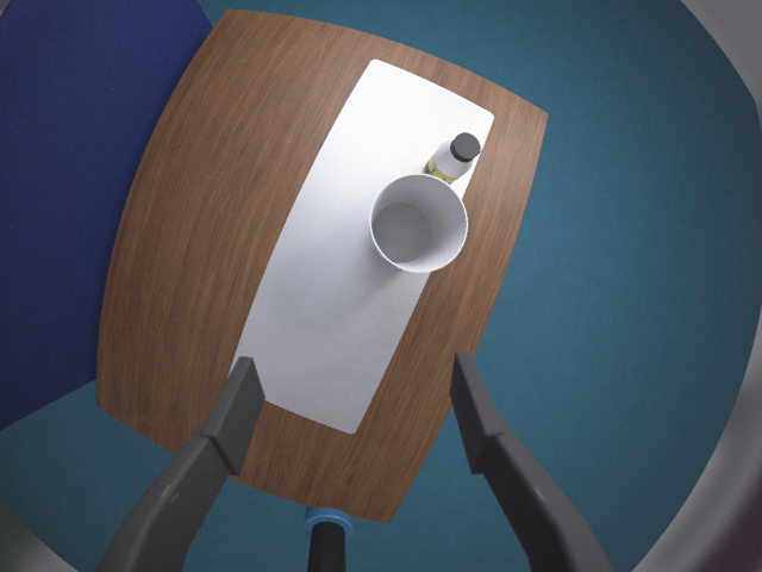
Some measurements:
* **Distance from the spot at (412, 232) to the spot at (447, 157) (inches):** 4.9
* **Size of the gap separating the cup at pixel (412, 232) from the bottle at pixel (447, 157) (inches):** 1.1
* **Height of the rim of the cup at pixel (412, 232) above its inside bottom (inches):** 4.7
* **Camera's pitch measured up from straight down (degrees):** 7
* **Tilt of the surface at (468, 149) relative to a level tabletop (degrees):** 0
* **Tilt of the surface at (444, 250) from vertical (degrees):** 3
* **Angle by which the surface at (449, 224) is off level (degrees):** 87
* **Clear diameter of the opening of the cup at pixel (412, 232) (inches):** 3.7
